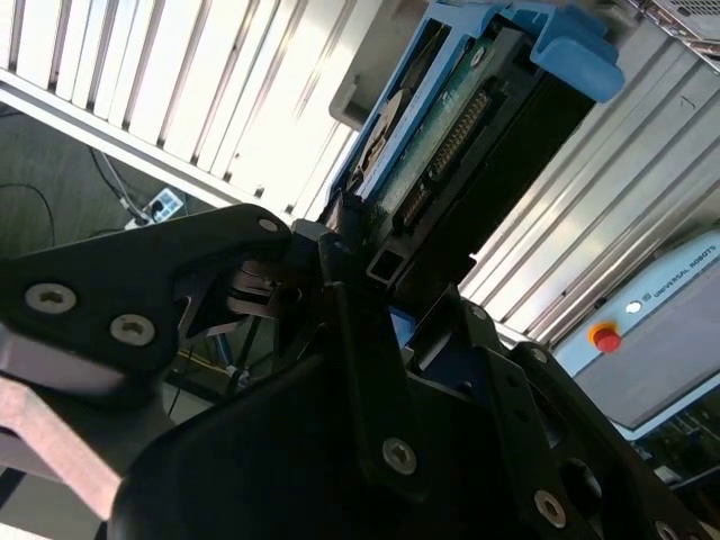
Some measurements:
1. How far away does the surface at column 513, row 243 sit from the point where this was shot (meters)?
The surface at column 513, row 243 sits about 0.541 meters away.
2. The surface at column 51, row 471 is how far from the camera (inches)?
The camera is 2.8 inches from the surface at column 51, row 471.
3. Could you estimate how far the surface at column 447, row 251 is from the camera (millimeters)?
The depth is 120 millimeters.
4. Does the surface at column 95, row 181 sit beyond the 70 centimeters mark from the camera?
yep
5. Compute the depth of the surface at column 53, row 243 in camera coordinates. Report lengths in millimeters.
It's 1534 millimeters away.
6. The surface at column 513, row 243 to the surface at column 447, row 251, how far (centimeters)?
45.4 centimeters or so.
